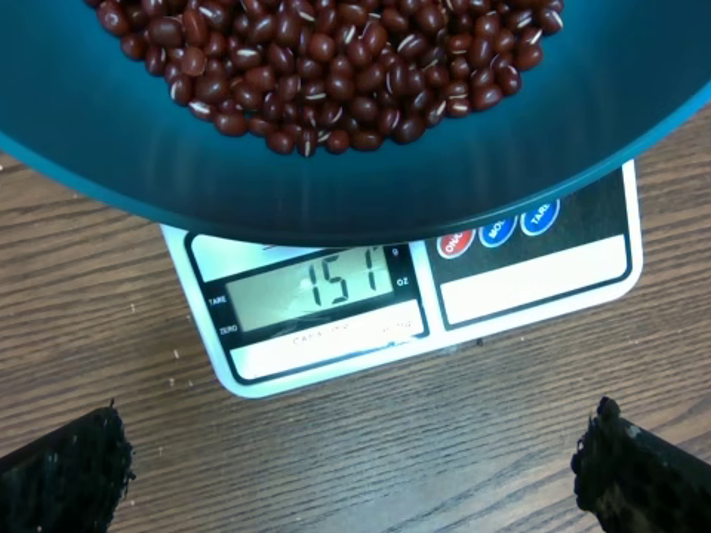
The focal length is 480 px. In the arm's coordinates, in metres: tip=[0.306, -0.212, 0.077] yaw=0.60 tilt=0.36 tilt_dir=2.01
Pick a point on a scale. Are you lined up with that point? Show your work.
Scale: pixel (311, 313)
Spot straight below the gripper: (350, 346)
Offset right in the image ≈ -0.013 m
Offset up in the image ≈ 0.011 m
Image right, in the arm's axes = (cos(yaw), sin(yaw)) = (cos(0.60), sin(0.60)) = (0.825, 0.565)
Image up, in the arm's axes = (-sin(yaw), cos(yaw)) = (-0.565, 0.825)
Move = offset right · image right + offset up · image up = -0.013 · (0.825, 0.565) + 0.011 · (-0.565, 0.825) = (-0.017, 0.002) m
Target = tip + move = (0.306, -0.212) + (-0.017, 0.002) = (0.289, -0.210) m
Distance to move = √((-0.017)² + 0.002²) = 0.017 m
Lined up (within 0.02 m)? 0.017 < 0.02, so yes
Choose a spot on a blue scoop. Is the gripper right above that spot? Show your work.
Blue scoop: pixel (18, 64)
Spot straight below the gripper: (350, 346)
Offset right in the image ≈ -0.061 m
Offset up in the image ≈ 0.070 m
Image right, in the arm's axes = (cos(yaw), sin(yaw)) = (cos(0.60), sin(0.60)) = (0.825, 0.565)
Image up, in the arm's axes = (-sin(yaw), cos(yaw)) = (-0.565, 0.825)
Move = offset right · image right + offset up · image up = -0.061 · (0.825, 0.565) + 0.070 · (-0.565, 0.825) = (-0.090, 0.023) m
Target = tip + move = (0.306, -0.212) + (-0.090, 0.023) = (0.216, -0.189) m
Distance to move = √((-0.090)² + 0.023²) = 0.093 m
Lined up (within 0.02 m)? 0.093 ≥ 0.02, so no
